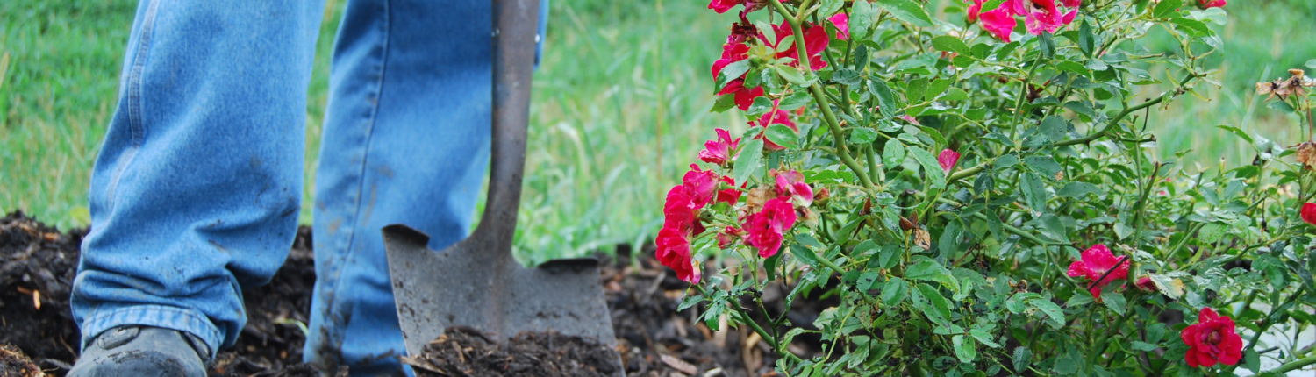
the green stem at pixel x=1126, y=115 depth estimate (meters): 1.31
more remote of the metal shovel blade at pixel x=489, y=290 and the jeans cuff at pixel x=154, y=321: metal shovel blade
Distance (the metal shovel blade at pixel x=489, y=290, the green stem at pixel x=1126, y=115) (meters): 0.84
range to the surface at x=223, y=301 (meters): 1.62
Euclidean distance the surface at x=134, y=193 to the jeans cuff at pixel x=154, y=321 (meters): 0.13
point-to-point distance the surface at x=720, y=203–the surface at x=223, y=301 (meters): 0.65
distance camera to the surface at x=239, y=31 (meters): 1.56
